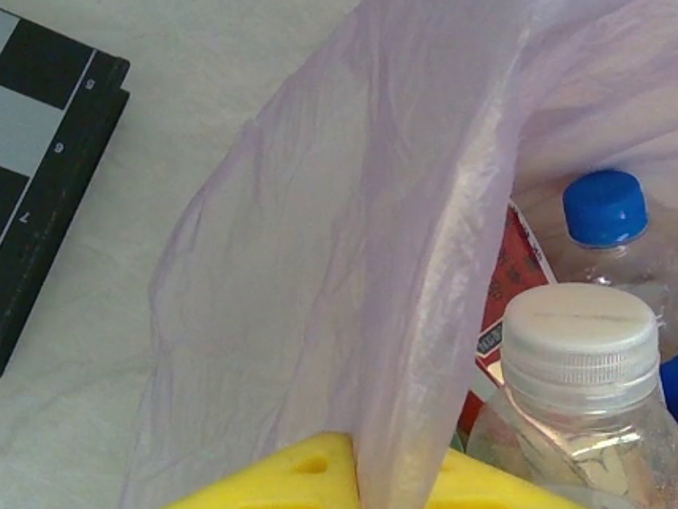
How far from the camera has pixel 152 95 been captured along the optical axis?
0.386m

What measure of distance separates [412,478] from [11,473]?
1.056 feet

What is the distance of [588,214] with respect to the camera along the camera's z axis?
9.55 inches

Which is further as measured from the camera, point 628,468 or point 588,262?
point 588,262

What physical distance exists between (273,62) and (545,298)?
30.0 cm

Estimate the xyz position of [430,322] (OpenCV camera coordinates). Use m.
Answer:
(0.010, 0.008, 0.070)

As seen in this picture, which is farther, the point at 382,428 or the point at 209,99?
the point at 209,99

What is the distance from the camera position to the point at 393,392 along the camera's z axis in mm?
70

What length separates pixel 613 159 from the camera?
0.768 ft

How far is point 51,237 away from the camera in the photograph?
0.321 m

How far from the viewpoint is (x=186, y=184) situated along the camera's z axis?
15.01 inches

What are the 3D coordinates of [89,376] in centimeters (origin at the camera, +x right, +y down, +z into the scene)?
(-13.5, 6.6, 34.4)

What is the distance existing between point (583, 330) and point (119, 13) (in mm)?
351

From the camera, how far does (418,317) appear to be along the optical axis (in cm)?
7.1

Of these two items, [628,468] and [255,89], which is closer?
[628,468]

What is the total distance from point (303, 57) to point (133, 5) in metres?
0.113

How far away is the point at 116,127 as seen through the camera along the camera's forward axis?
0.375 metres
